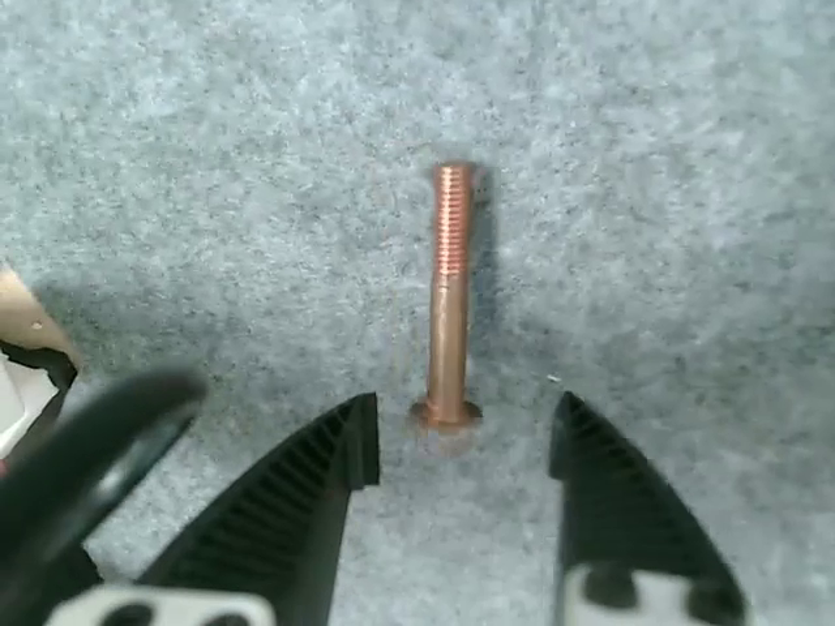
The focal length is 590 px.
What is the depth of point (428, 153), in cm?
14.8
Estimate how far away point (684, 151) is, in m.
0.138
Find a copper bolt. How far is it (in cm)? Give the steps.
Location: (445, 411)
Edge pixels: (445, 164), (445, 432)
Apparent size = 432 − 164 = 268 px
True size ≈ 7.5 cm
Depth = focal length × true size ÷ apparent size = 590 × 7.5 ÷ 268 = 16.5 cm
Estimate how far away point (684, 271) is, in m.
0.151
